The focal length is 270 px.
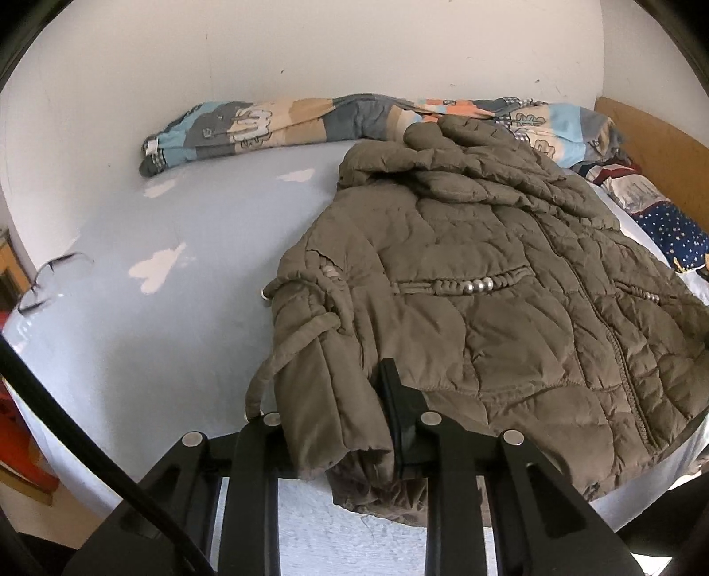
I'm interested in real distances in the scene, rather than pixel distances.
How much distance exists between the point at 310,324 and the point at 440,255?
162 mm

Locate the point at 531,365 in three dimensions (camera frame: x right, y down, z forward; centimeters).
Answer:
(12.0, 4.7, 15.2)

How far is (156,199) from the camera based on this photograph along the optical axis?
46.2 cm

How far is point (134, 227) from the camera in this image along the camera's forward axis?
1.235ft

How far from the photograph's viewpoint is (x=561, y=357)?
0.501ft

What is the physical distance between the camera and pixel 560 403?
0.132 metres

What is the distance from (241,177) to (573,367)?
1.980 ft

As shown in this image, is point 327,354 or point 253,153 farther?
point 253,153

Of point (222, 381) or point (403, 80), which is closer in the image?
point (222, 381)

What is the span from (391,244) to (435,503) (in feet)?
0.707

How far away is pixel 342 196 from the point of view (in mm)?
302

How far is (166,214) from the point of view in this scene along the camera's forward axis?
396 mm

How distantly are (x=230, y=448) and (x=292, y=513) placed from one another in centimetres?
8.8

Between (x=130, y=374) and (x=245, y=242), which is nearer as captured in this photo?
(x=130, y=374)

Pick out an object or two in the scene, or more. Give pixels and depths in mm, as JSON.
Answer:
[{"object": "bed", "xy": [133, 355], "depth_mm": 187}]

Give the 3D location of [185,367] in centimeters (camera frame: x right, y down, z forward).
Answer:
(-13.4, 5.7, 18.2)

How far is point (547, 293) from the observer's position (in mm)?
192

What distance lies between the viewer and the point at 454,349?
0.568 ft
